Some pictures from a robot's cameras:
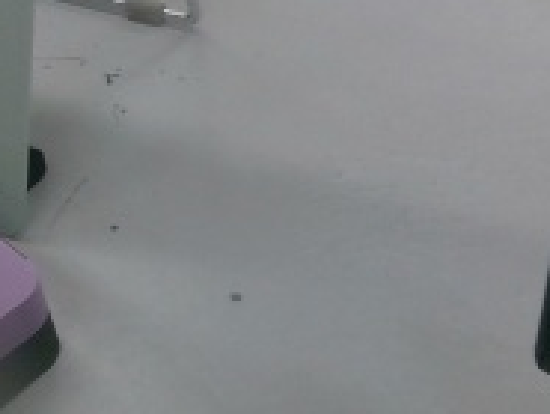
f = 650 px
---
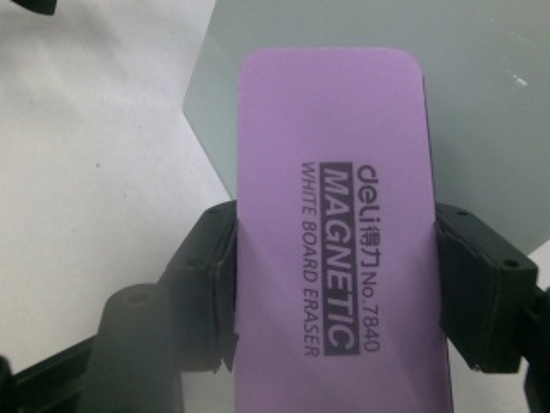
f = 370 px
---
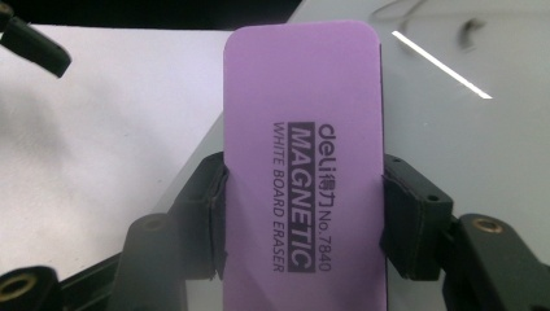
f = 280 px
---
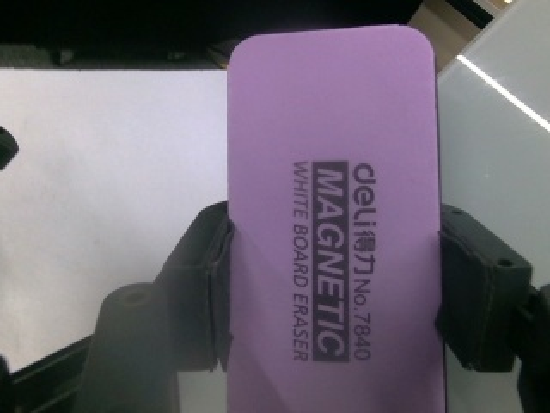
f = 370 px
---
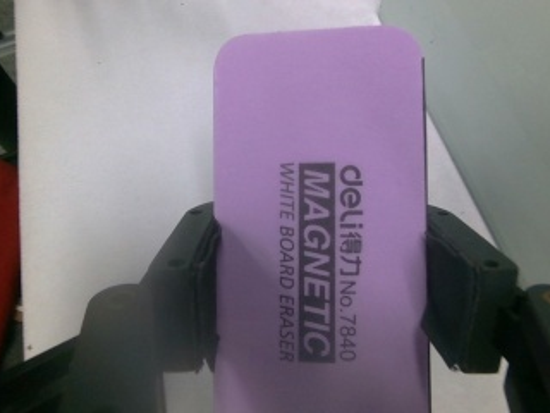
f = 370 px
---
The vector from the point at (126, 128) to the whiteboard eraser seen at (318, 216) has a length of 12.5 cm.
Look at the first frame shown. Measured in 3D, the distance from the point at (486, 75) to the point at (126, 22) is 15.9 cm.
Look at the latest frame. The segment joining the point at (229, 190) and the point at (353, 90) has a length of 3.8 cm.
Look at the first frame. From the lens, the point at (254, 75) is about 26.6 cm away.
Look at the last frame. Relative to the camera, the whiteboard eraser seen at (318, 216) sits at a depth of 8.8 cm.
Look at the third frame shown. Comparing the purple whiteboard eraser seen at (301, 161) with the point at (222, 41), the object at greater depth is the point at (222, 41).
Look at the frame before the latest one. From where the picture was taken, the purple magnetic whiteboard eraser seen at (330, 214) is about 8.7 cm away.
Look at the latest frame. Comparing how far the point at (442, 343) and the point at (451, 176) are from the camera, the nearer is the point at (442, 343).
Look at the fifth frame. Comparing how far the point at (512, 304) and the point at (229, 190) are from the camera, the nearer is the point at (512, 304).
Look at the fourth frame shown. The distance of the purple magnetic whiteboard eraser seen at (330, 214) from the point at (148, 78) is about 35.6 cm.
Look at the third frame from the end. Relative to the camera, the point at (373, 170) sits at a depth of 8.6 cm.
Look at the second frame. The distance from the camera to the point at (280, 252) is 8.8 cm.
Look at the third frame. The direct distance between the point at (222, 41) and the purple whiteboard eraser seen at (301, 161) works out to 40.2 cm.
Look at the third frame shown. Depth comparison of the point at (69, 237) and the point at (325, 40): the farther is the point at (69, 237).
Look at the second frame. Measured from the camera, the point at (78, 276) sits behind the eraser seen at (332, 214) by 10.6 cm.
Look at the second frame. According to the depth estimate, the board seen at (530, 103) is 10.2 cm from the camera.
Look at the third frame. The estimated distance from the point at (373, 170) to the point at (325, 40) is 4.3 cm.
